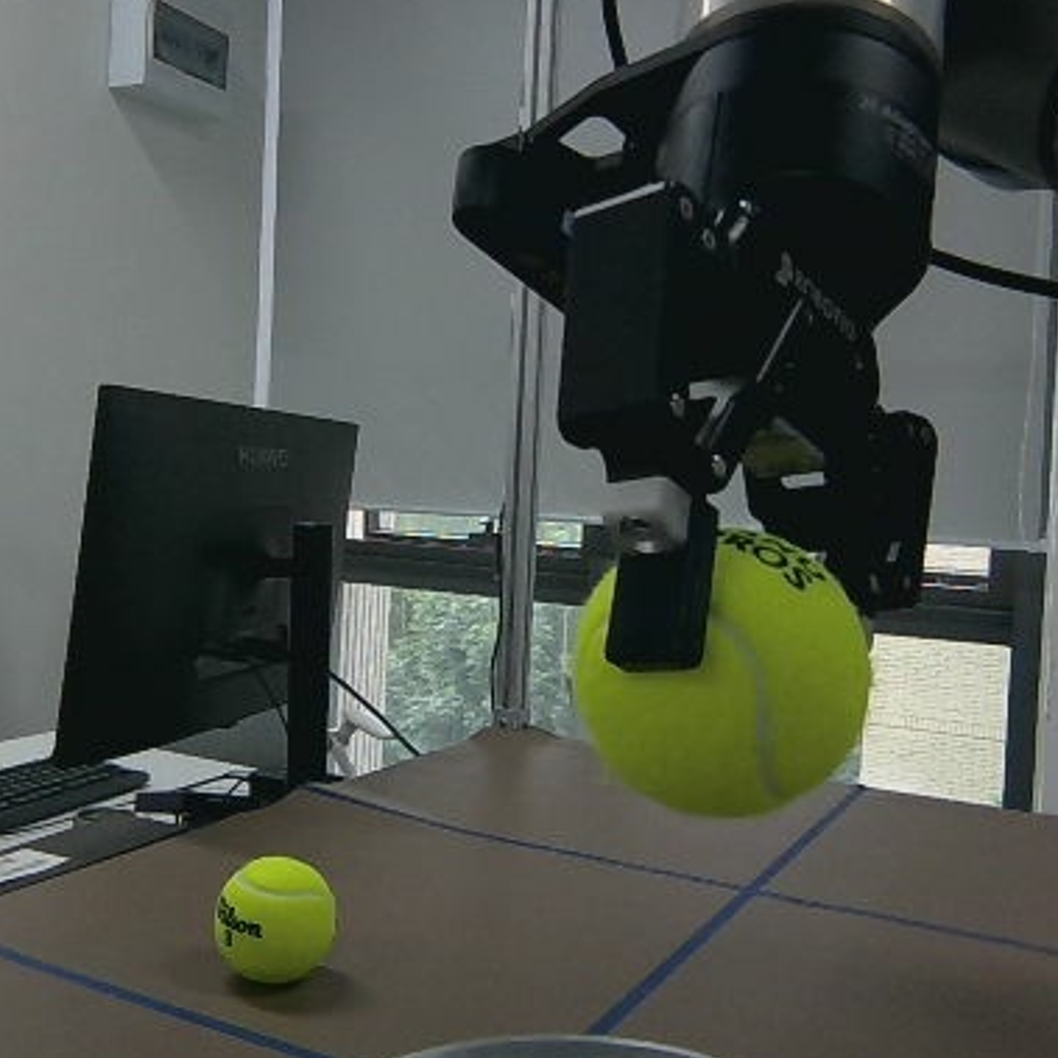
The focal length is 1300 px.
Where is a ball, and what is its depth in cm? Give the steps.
Position in the image: (738, 735)
Endpoints: (590, 729), (864, 626)
Size in the image = √((864 − 590)² + (729 − 626)²) = 293 px
True size ≈ 6.8 cm
Depth = focal length × true size ÷ size in the image = 1300 × 6.8 ÷ 293 = 30.2 cm
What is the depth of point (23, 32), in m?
2.450
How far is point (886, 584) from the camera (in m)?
0.355
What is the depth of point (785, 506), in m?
0.364
